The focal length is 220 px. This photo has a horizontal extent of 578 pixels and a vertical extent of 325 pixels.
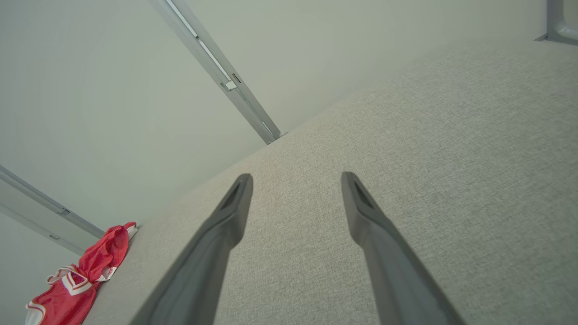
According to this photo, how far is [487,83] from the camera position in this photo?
0.869 ft

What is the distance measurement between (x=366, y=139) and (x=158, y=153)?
81.9 cm

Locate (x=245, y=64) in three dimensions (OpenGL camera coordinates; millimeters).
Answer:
(-134, 308, -706)

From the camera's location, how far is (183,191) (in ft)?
3.151

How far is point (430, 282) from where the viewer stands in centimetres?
5.8

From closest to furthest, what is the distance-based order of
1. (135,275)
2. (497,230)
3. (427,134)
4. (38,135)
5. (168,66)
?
(497,230), (427,134), (135,275), (168,66), (38,135)

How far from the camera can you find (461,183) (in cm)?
19.6

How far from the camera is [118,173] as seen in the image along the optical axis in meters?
0.900

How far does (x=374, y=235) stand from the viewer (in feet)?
0.246

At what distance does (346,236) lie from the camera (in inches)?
8.70

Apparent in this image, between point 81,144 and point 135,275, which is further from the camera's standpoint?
point 81,144

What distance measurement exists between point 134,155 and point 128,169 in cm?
8.0

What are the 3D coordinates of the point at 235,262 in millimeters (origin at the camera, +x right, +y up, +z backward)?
(-65, -126, -277)

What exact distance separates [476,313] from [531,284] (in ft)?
0.126

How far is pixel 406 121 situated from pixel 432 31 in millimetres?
584

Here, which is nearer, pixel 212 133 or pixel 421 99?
pixel 421 99

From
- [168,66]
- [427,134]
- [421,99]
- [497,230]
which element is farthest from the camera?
[168,66]

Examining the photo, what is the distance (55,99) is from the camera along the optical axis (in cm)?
72.3

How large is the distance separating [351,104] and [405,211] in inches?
10.30

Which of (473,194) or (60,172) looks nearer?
(473,194)

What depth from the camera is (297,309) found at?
199 millimetres

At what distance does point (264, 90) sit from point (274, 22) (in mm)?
204

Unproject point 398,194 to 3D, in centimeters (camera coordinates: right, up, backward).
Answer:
(11.0, -3.2, -22.2)
